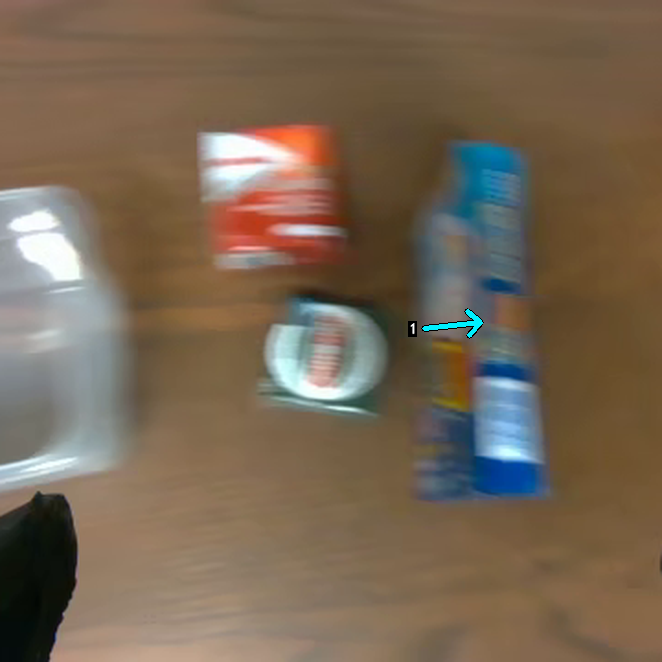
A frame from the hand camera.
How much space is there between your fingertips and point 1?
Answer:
around 184 millimeters
